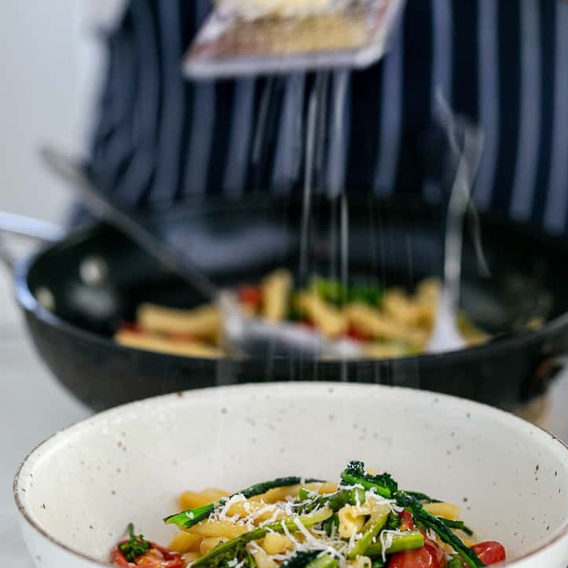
Input: Give the 3D distance separating the casarecce pasta at 310,536 and the cherry tomato half at 152,562. Answer in a sentence.
Output: The actual distance between the casarecce pasta at 310,536 and the cherry tomato half at 152,562 is close to 0.074 meters.
Input: What's the z-distance of the casarecce pasta at 310,536 from the camera? Answer in a sentence.
Output: Along the camera's viewing axis, the casarecce pasta at 310,536 is 0.576 meters out.
